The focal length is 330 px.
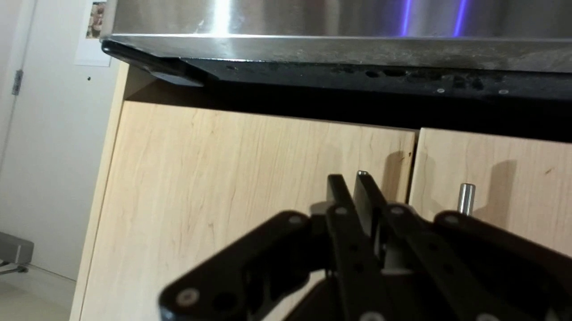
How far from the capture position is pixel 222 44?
0.342 metres

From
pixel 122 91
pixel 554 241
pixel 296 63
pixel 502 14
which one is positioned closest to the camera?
pixel 502 14

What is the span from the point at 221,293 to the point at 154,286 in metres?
0.394

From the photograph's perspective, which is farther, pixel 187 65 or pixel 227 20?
pixel 187 65

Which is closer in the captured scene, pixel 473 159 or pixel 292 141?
pixel 473 159

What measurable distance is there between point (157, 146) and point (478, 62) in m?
0.384

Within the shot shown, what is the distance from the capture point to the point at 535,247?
0.105 m

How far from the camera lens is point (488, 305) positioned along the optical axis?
7.3 cm

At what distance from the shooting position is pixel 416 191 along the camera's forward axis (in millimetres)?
322

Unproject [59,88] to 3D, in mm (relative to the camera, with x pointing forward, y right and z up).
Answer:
(1532, -1070, 338)

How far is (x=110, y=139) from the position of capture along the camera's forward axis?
1.559ft

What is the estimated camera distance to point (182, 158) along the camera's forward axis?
0.430 meters

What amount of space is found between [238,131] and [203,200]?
0.319 feet

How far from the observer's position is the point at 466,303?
73mm

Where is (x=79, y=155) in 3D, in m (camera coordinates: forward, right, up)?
(1.452, -0.923, 0.025)

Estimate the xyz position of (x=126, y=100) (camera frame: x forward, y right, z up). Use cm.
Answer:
(47.8, -23.6, 8.9)

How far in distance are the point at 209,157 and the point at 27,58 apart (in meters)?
1.760

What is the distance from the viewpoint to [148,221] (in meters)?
0.437

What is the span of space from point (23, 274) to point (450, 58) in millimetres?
1902

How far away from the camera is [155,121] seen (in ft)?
1.483

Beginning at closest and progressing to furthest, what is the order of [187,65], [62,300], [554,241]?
[554,241]
[187,65]
[62,300]

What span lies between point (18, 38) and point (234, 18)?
1.928 metres
